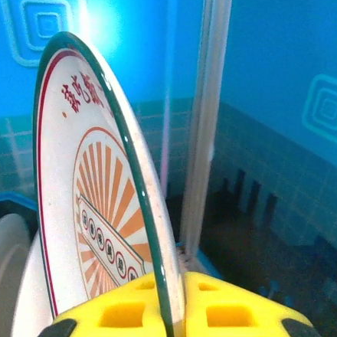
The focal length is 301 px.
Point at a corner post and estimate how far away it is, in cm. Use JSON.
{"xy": [203, 103], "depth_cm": 60.0}
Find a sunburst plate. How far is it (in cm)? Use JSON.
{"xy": [92, 218], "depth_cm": 17.6}
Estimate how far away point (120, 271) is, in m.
0.150
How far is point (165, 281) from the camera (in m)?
0.064
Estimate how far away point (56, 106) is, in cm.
17.5
